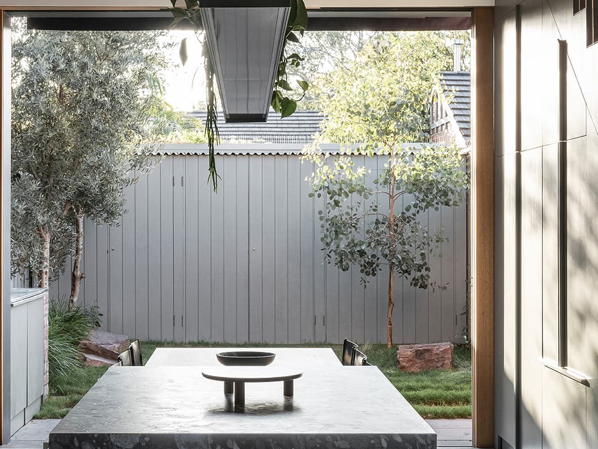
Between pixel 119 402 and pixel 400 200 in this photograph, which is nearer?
pixel 119 402

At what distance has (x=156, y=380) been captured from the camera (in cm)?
330

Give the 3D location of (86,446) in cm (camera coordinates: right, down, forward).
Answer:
(-55, 58, 243)

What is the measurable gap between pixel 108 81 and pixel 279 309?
2.80 meters

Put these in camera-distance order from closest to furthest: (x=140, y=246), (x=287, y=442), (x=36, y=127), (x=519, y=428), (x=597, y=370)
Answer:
(x=287, y=442) < (x=597, y=370) < (x=519, y=428) < (x=36, y=127) < (x=140, y=246)

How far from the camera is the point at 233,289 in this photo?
914 cm

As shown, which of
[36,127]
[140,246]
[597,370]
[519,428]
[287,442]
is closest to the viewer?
[287,442]

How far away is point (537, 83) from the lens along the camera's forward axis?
16.4ft

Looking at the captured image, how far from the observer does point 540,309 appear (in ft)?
16.4

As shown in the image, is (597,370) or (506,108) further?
(506,108)

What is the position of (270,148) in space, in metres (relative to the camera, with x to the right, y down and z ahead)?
(-0.29, -0.76, 9.44)

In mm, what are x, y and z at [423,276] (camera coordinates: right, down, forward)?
(1150, 489, 8873)

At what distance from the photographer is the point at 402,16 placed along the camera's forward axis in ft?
19.4

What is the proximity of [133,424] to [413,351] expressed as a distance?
237 inches

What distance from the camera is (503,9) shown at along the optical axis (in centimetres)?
566

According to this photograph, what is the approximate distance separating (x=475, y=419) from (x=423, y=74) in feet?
12.9

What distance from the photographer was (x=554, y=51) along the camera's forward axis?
185 inches

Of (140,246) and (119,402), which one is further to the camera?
(140,246)

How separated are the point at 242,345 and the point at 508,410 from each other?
386cm

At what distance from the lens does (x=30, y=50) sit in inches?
301

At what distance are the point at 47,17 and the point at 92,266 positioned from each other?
3.68 meters

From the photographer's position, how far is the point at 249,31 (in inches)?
81.0

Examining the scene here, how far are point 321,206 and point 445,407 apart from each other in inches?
108
